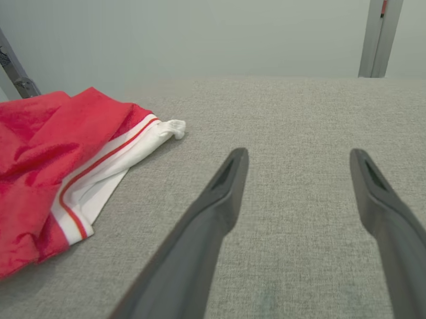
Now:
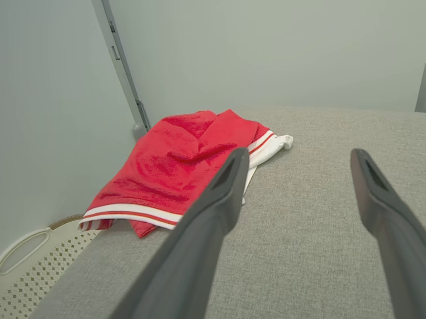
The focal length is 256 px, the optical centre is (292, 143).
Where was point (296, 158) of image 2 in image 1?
[189, 151]
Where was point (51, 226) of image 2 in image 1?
out of view
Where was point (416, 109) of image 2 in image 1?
[360, 72]
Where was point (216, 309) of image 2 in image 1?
out of view
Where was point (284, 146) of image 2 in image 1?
[173, 135]
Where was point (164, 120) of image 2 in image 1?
out of view
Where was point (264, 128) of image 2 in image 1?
[142, 112]
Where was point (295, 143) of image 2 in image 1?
[192, 128]
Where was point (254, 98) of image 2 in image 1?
[174, 68]
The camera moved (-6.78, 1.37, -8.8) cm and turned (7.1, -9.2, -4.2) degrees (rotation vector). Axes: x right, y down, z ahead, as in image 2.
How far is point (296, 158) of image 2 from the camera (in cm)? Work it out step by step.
Same point in image 1: (189, 151)
Lens distortion: small
With the camera's turn undone = (189, 151) rotated by (-7.1, 9.2, 4.2) degrees = (232, 176)
Parallax in x = 232 - 296 = -64 px
Pixels from centre = 232 - 292 = -60 px
Depth = (focal length × move right - pixels from centre × move ahead) / parallax = (256 × (-6.78) - (-60) × (-8.8)) / (-64) = (-1735.68 - 528) / (-64) = -2263.68 / (-64) = 35.4 cm
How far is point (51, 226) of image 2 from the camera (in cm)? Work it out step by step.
Same point in image 1: out of view, so can't triangulate
Depth by eye ≈ 53.3 cm
